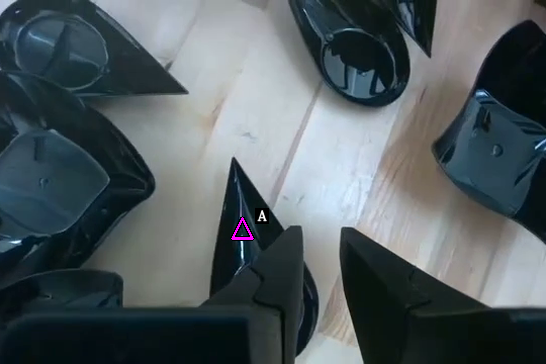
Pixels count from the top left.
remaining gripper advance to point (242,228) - 0.03 m.
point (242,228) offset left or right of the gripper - Left by 0.03 m.
